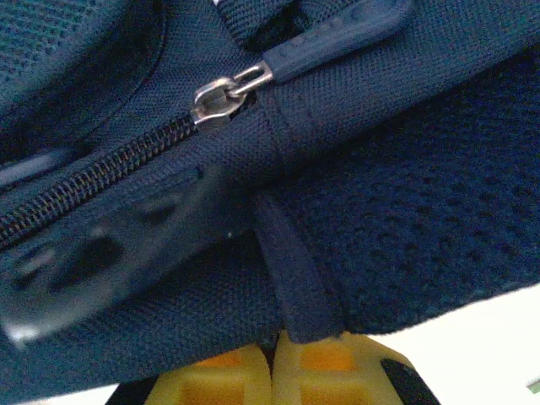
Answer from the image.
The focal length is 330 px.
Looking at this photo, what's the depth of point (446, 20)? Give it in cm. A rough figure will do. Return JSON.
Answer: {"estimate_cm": 8}
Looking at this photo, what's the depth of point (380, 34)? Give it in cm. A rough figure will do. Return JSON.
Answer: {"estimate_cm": 8}
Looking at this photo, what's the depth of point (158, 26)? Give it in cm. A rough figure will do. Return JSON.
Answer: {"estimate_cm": 10}
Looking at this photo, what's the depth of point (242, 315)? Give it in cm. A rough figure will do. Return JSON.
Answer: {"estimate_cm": 6}
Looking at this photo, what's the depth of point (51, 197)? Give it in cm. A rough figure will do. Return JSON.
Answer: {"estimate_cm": 8}
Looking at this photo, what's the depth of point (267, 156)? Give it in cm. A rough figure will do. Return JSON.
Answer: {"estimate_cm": 8}
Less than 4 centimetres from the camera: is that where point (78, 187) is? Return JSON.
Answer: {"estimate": false}
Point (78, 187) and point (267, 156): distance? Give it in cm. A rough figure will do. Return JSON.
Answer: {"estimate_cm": 5}
